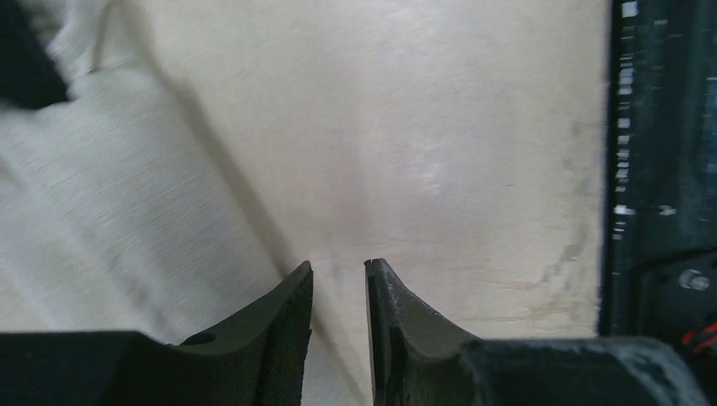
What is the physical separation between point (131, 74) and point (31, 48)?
0.03 metres

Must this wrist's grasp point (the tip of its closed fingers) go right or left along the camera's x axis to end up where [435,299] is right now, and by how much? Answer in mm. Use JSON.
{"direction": "right", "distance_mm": 48}

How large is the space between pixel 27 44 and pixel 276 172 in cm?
9.4

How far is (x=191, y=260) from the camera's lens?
17.0 cm

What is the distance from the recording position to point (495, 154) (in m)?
0.19

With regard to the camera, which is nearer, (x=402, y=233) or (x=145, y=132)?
(x=145, y=132)

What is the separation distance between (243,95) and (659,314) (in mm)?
285

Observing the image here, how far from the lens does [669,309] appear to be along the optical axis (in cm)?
23.6

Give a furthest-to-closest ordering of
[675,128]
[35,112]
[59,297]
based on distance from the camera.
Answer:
[675,128], [59,297], [35,112]

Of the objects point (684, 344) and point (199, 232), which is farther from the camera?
point (684, 344)

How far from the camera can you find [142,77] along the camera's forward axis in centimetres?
14.2

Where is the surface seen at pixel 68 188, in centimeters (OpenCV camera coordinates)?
(-11.9, -0.7, 14.5)

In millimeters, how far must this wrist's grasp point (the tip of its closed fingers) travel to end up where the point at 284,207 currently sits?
46

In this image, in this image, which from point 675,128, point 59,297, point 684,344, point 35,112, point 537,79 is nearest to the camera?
point 35,112

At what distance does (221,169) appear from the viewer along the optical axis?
0.16m

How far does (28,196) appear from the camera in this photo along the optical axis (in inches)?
5.81

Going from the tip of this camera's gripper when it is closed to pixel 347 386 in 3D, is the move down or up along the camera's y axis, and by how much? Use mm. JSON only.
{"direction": "down", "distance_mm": 78}

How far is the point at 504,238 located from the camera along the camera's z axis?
20.6 cm

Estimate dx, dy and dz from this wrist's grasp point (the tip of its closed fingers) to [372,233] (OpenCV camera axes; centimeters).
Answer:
(1.2, -1.1, 3.9)

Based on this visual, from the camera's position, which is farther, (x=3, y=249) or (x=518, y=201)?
(x=518, y=201)

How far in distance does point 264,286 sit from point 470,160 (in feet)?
0.41

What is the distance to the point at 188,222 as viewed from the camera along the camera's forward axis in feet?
0.54

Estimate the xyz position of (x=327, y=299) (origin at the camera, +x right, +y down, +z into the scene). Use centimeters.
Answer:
(-1.9, 4.9, 19.1)

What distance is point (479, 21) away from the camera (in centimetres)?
17.2

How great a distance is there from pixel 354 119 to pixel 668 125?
18.3 centimetres

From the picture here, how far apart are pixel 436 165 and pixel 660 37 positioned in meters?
0.14

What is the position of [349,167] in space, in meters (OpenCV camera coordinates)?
(-0.007, -0.019, 0.176)
